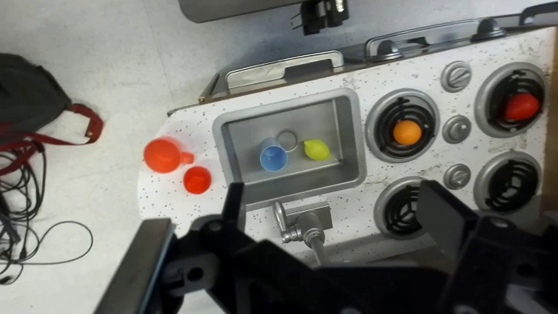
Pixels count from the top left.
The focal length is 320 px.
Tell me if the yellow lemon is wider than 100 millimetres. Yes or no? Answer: No
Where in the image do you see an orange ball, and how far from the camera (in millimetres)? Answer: x=407, y=132, 515 millimetres
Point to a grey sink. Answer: x=358, y=131
